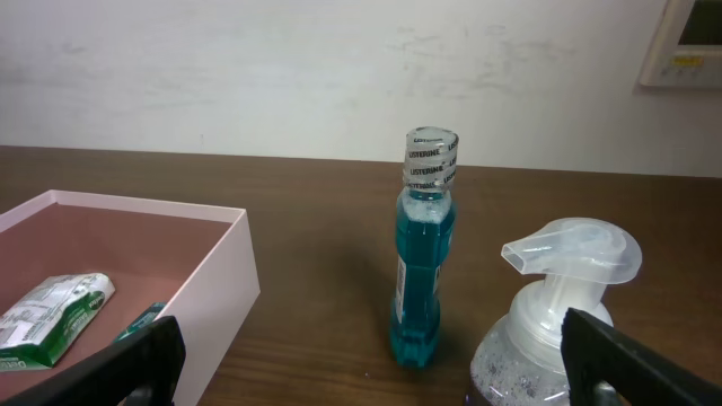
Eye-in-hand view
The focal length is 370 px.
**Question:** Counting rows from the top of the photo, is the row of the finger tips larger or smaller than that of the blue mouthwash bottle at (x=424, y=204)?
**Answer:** larger

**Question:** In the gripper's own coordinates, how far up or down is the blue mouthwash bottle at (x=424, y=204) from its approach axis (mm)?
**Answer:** down 20 millimetres

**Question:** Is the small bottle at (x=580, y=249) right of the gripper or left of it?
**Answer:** right

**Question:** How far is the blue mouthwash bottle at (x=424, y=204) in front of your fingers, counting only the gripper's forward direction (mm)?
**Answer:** 125 millimetres

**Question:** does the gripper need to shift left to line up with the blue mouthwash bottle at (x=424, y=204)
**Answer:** no

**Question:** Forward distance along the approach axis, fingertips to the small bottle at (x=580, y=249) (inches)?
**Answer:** 1.9 inches

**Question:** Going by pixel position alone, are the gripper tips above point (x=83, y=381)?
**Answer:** yes

